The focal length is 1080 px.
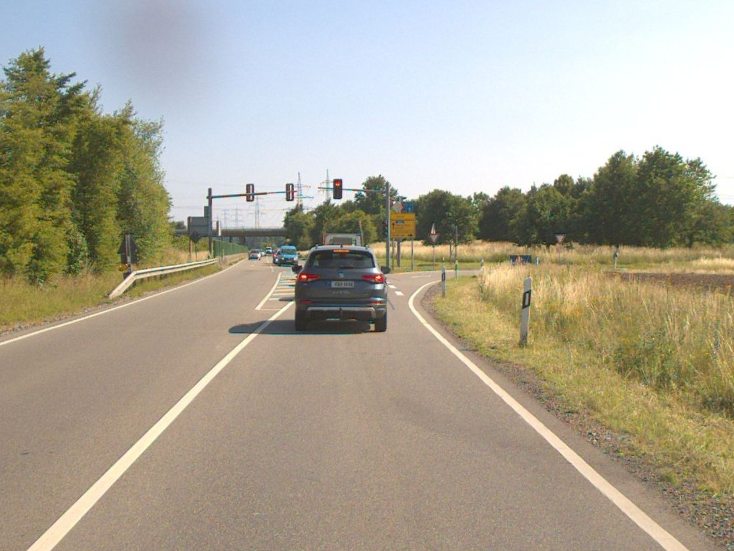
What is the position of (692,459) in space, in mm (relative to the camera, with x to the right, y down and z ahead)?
(2395, 1293, 8013)

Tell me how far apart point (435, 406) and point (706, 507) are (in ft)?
14.1

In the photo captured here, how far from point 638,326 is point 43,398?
10825 millimetres

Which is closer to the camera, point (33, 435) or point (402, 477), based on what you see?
point (402, 477)

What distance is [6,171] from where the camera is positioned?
31.3 m

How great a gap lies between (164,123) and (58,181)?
23.5 meters

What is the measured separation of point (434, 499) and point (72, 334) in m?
13.7

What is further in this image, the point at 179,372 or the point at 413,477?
the point at 179,372

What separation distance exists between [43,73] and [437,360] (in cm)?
2491

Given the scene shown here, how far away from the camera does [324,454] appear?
26.9 ft

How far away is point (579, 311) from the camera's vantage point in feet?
70.5

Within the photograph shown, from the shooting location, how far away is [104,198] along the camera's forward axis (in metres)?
44.8

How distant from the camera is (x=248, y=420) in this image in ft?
32.3

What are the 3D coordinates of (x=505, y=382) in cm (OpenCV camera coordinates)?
(163, 119, 1271)

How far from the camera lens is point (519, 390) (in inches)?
472

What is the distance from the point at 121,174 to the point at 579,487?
49394mm

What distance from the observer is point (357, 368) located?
13928mm

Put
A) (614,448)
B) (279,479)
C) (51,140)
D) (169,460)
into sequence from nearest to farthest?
(279,479) < (169,460) < (614,448) < (51,140)

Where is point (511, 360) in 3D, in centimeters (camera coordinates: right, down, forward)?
(202, 113, 1506)

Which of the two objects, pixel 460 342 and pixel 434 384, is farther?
pixel 460 342

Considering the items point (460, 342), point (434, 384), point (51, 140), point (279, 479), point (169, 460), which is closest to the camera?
point (279, 479)

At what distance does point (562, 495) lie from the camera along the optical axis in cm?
690

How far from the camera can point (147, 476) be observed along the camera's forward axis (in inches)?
288
